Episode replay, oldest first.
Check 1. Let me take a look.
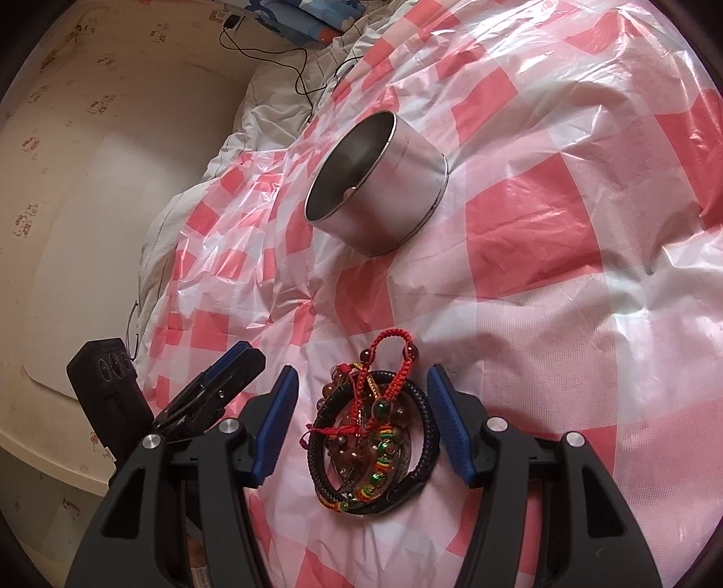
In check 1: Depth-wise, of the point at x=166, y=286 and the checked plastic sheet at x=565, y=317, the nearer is the checked plastic sheet at x=565, y=317.
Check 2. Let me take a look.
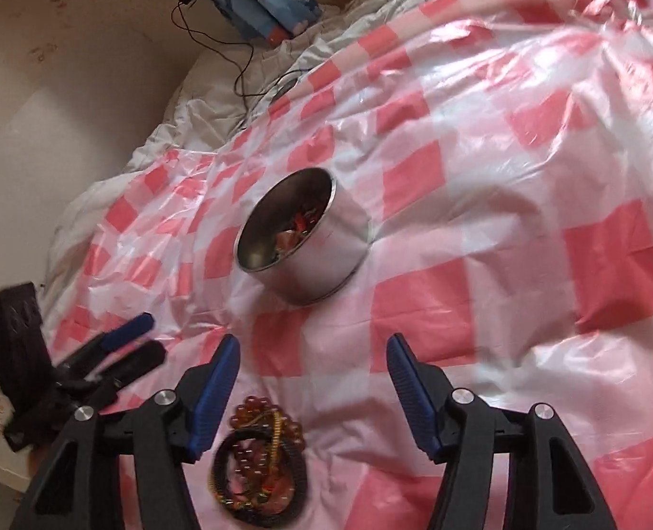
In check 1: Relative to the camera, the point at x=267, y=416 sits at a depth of 9 cm.
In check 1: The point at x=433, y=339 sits 13 cm from the camera.
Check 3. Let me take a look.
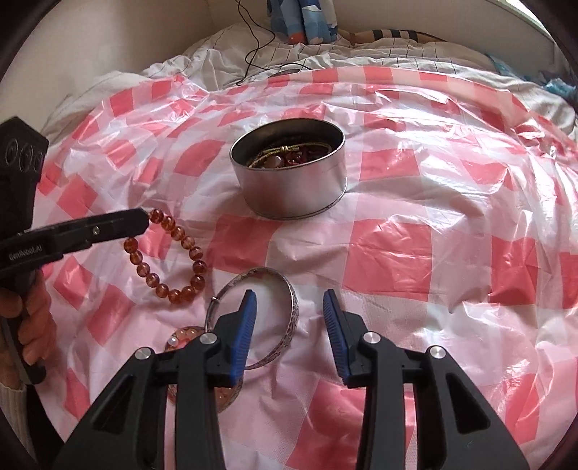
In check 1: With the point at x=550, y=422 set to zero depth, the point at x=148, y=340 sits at 33 cm.
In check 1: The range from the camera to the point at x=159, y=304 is 42 cm.
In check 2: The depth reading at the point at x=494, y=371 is 11 cm.
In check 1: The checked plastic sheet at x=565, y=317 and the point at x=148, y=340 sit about 58 cm from each other.
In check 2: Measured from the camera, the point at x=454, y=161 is 18 cm away.
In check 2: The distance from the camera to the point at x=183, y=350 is 30 cm.
